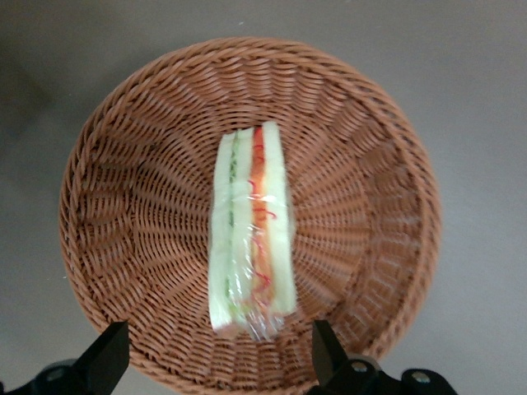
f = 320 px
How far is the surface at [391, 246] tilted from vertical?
approx. 32 deg

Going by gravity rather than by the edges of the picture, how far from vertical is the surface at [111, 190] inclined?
approx. 30 deg

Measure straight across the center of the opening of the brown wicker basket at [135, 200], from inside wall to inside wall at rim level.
approx. 27.0 cm

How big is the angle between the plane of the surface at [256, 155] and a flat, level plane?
approx. 48 deg

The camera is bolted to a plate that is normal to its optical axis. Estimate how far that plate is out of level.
approx. 8 deg

